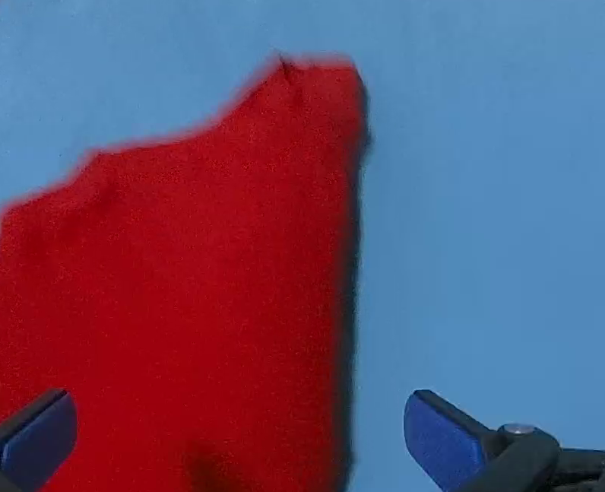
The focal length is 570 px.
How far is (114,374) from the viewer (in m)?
0.265

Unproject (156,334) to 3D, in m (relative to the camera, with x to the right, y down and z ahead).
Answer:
(-0.072, 0.044, 0.270)

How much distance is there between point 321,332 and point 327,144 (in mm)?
111

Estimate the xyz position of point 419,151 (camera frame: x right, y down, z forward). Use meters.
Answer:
(0.062, -0.049, 0.291)

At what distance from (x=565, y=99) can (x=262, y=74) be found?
0.635 feet

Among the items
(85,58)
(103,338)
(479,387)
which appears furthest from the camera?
(85,58)

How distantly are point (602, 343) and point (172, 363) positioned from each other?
0.190 meters

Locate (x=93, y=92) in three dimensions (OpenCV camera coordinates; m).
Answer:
(-0.176, -0.134, 0.451)

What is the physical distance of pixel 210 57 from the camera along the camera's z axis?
0.417 meters

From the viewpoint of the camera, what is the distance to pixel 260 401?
228 millimetres

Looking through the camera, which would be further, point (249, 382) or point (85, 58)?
point (85, 58)

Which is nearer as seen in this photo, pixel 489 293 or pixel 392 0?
pixel 489 293

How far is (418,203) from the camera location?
0.271 metres

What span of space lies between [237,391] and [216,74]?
0.827 feet

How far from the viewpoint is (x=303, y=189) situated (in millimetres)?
288

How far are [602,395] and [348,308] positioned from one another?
0.381 feet

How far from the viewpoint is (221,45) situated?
0.421m

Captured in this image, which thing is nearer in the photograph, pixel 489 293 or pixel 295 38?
pixel 489 293

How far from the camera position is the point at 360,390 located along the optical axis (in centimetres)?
22.5

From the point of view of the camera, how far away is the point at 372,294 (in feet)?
0.820

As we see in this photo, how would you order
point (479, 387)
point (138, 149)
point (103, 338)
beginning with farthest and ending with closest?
point (138, 149)
point (103, 338)
point (479, 387)

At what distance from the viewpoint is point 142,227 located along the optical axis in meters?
0.318

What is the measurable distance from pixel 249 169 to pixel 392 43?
0.440 feet
